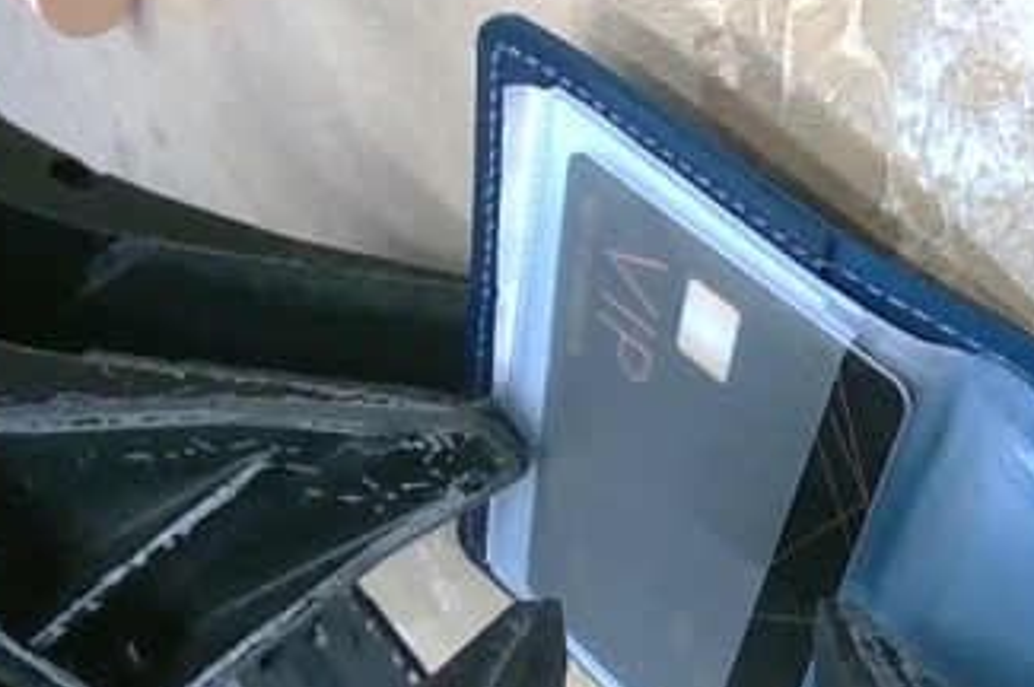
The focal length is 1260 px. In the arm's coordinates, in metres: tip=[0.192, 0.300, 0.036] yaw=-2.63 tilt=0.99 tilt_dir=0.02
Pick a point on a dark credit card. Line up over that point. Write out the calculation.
Dark credit card: pixel (720, 434)
Where the gripper would land: (772, 590)
Gap right in the picture ≈ -0.008 m
Gap up in the picture ≈ 0.019 m
Picture right, in the arm's axes = (cos(yaw), sin(yaw)) = (cos(-2.63), sin(-2.63)) = (-0.872, -0.490)
Picture up, in the arm's axes = (-sin(yaw), cos(yaw)) = (0.490, -0.872)
Move = gap right * picture right + gap up * picture up = -0.008 * (-0.872, -0.490) + 0.019 * (0.490, -0.872) = (0.016, -0.013) m
Target = tip + move = (0.192, 0.300) + (0.016, -0.013) = (0.208, 0.287) m
Distance to move = sqrt(0.016^2 + (-0.013)^2) = 0.021 m
Lined up already (within 0.02 m)? 0.021 >= 0.02, so no
